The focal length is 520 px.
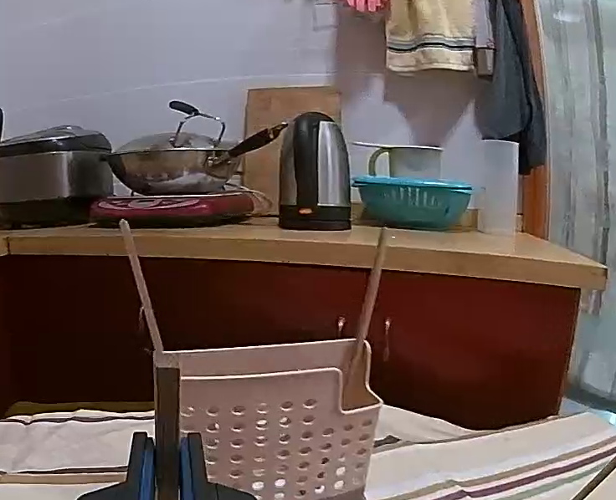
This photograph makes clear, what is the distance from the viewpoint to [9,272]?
93.6cm

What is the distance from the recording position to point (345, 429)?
405 mm

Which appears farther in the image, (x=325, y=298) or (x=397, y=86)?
(x=397, y=86)

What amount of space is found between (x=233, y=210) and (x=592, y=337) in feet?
3.994

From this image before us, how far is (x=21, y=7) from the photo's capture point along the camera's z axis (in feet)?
4.837

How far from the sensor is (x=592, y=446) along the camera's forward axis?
555 millimetres

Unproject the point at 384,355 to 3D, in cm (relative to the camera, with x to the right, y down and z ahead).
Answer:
(13.0, 16.9, 83.7)

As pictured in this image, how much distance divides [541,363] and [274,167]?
0.824 metres

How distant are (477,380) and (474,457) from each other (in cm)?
31.1

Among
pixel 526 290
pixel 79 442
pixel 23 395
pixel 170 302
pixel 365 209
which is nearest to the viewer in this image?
pixel 79 442

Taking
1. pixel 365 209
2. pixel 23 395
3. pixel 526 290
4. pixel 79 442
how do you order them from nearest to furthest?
pixel 79 442 → pixel 526 290 → pixel 23 395 → pixel 365 209

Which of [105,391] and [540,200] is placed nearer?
[105,391]

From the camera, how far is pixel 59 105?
149.3 cm

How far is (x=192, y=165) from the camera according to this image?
3.537 ft

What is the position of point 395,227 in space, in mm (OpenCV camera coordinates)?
(197, -54, 1149)

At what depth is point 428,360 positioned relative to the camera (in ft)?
2.726

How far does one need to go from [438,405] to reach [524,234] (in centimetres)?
55.9

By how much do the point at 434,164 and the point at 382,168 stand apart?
0.409ft

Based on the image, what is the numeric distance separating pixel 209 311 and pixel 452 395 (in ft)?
1.458

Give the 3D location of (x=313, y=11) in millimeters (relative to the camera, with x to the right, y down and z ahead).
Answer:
(50, -662, 1338)

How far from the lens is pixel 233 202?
3.687 feet

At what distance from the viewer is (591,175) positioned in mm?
1478
